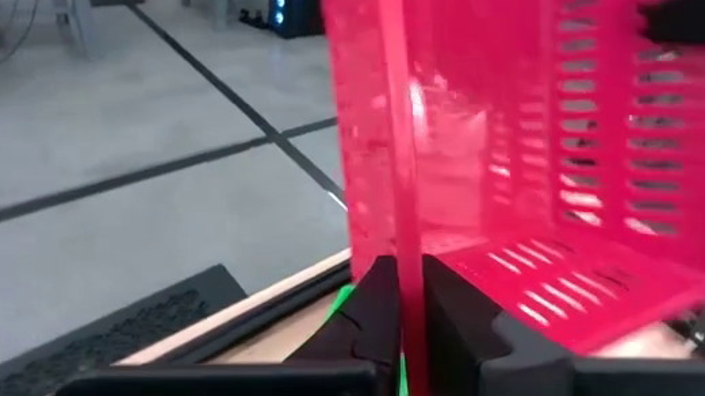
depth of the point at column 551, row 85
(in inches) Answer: 7.5 inches
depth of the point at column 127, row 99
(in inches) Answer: 94.5 inches
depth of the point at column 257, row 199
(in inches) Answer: 75.9 inches
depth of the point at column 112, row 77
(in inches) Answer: 100.4 inches
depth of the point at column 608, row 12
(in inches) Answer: 6.8 inches
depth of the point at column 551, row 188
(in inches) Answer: 7.7 inches
